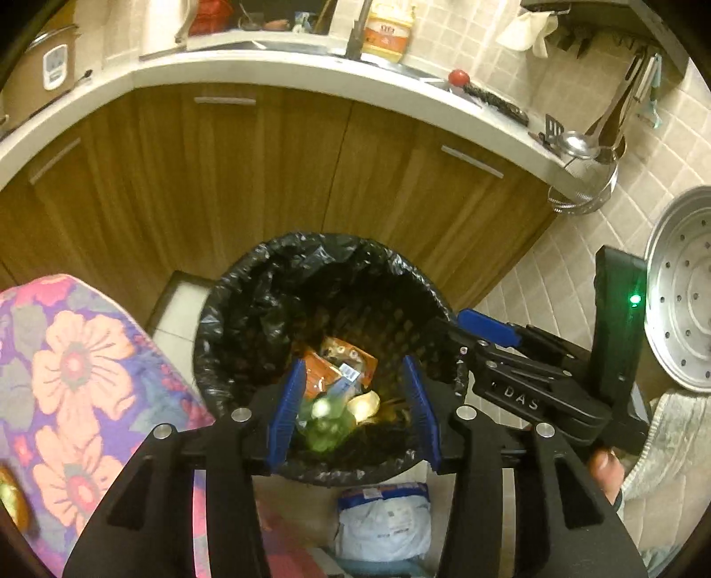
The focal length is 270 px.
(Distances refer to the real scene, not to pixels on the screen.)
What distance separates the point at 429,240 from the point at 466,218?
0.356ft

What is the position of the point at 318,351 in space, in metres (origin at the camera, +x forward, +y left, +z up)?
(0.425, 0.058, -0.093)

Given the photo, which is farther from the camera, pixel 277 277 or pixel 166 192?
pixel 166 192

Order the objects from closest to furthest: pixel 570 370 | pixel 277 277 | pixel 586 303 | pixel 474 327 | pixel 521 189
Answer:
pixel 570 370 < pixel 474 327 < pixel 277 277 < pixel 586 303 < pixel 521 189

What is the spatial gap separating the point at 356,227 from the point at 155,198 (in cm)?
59.0

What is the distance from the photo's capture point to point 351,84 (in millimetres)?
356

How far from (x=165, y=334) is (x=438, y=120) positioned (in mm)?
1028

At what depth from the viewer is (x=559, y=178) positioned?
1.334 feet

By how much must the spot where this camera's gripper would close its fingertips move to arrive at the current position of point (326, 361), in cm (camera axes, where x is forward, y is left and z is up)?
(27.2, 4.3, -6.8)

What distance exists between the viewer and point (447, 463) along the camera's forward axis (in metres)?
0.064

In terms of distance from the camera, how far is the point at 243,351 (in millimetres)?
275

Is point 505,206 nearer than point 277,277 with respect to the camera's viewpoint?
No

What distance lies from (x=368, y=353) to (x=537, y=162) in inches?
18.98

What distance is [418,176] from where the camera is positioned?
0.504 m

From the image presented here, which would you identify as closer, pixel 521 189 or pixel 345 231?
pixel 521 189

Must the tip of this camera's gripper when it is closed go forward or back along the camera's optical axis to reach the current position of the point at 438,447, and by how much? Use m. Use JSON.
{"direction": "back", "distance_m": 0.063}

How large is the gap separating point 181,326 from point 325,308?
2.508ft

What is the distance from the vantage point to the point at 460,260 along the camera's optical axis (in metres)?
0.675

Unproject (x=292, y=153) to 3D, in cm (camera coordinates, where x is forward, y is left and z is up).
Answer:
(49.2, 12.7, 28.2)

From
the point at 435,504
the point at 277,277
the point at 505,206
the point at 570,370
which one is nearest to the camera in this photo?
the point at 570,370

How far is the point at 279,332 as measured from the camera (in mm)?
316

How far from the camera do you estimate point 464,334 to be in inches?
6.78

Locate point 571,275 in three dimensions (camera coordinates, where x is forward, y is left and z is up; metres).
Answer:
(0.450, -0.463, 0.038)

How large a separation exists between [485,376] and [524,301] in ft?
1.964

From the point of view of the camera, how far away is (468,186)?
50.1 cm

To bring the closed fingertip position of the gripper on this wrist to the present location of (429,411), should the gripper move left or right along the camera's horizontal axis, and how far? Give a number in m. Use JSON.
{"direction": "right", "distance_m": 0.025}

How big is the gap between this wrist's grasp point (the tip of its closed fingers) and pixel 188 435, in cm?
8.4
